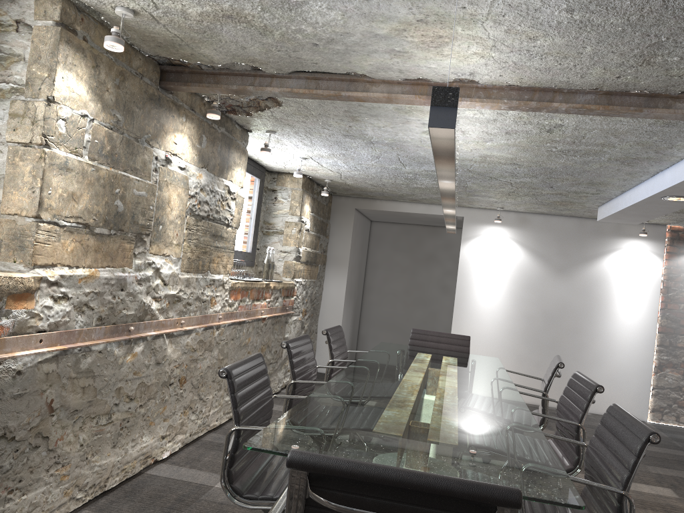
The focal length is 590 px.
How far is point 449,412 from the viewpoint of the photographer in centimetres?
238

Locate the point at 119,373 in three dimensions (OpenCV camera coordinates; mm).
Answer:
(-1094, 576, 2908)

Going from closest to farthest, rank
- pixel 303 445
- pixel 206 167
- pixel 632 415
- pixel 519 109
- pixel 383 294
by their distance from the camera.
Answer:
pixel 303 445, pixel 632 415, pixel 519 109, pixel 206 167, pixel 383 294

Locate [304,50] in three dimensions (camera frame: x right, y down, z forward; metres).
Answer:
(-0.16, -0.89, 2.55)

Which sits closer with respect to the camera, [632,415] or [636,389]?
[632,415]

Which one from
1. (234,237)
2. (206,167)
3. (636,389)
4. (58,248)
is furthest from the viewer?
(636,389)

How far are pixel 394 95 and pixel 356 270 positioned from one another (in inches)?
198

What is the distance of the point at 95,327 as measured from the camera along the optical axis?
263cm

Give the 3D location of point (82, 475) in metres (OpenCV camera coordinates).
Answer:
(-1.17, 0.99, 2.68)

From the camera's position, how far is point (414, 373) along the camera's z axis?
3.28m

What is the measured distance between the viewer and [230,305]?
13.9 ft

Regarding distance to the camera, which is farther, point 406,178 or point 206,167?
point 406,178

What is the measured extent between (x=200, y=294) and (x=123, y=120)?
1331 millimetres

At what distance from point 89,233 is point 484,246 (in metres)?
5.07

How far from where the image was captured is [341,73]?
288 cm

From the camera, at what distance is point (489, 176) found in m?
4.87

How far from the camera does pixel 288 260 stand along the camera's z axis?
5.87 metres

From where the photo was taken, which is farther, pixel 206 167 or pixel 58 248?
pixel 206 167

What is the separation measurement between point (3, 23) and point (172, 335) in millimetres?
1813

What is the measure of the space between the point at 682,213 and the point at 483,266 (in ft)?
6.80

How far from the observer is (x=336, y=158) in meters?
4.88

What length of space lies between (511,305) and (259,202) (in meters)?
3.12

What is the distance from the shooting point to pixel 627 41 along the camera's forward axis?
2.11 meters
